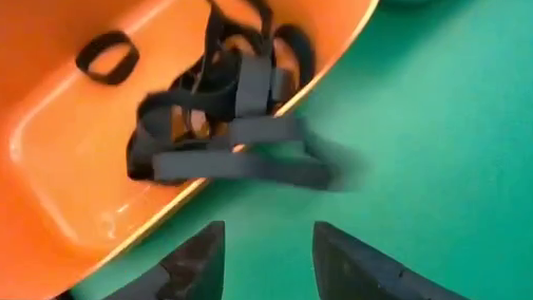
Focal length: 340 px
you're the gripper. is the orange basket seen at (8, 130) less than 10cm from your fingertips? Reply YES or NO.
NO
